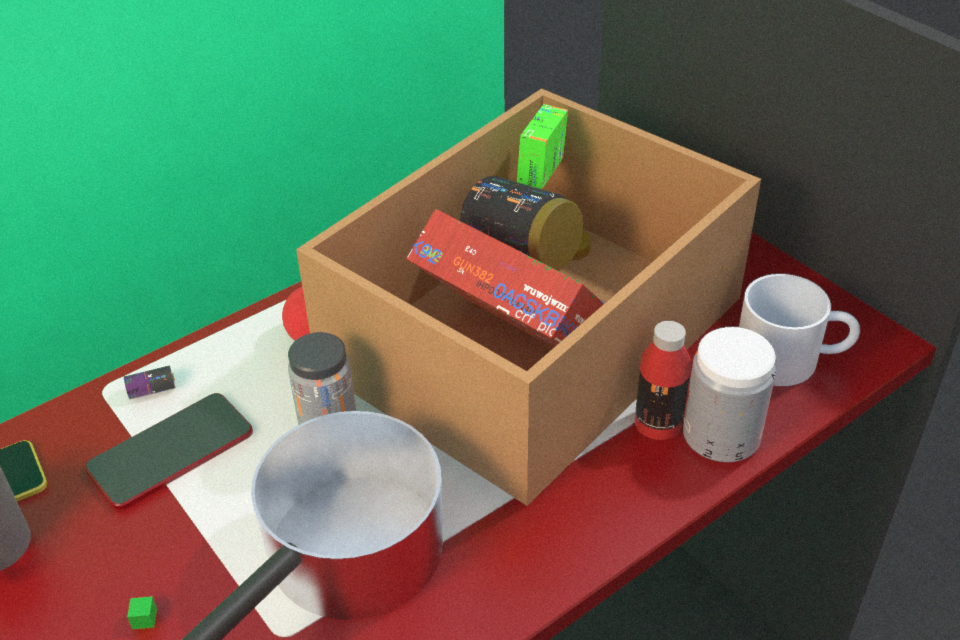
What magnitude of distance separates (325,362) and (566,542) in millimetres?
287

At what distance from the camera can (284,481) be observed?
1080 mm

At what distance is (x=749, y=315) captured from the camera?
119.6 centimetres

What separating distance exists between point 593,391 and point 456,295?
0.284 m

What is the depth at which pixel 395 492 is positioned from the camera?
3.669 feet

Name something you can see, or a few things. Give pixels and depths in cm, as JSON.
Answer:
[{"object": "box", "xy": [503, 279], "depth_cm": 114.1}]

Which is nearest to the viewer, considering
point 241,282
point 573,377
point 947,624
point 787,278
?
point 573,377

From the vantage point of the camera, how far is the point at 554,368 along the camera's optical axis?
1.021 m

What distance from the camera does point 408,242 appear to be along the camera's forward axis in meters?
1.268

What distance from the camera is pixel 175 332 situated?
161.6 cm

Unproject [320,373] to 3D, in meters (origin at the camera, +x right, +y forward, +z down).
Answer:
(-0.152, 1.077, 0.051)

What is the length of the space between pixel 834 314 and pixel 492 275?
370 millimetres

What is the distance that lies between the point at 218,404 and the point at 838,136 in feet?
2.416

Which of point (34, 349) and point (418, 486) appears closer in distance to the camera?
point (418, 486)

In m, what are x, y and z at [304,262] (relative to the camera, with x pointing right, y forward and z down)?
(-0.178, 1.144, -0.058)

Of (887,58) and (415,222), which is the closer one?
(887,58)

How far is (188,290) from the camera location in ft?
5.217

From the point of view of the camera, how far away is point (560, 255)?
1245mm
